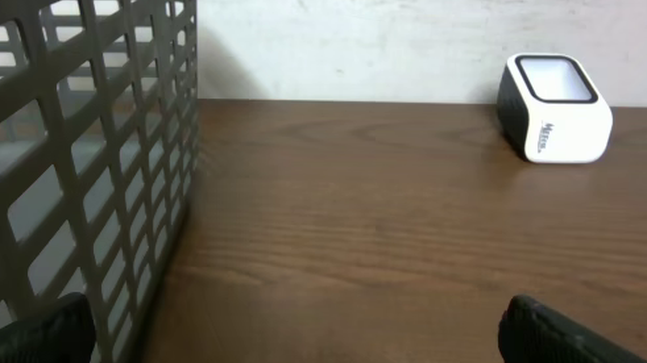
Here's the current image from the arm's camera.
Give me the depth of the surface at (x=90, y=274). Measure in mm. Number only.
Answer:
175
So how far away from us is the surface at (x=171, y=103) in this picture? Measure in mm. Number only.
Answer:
286
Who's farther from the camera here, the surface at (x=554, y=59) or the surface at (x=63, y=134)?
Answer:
surface at (x=554, y=59)
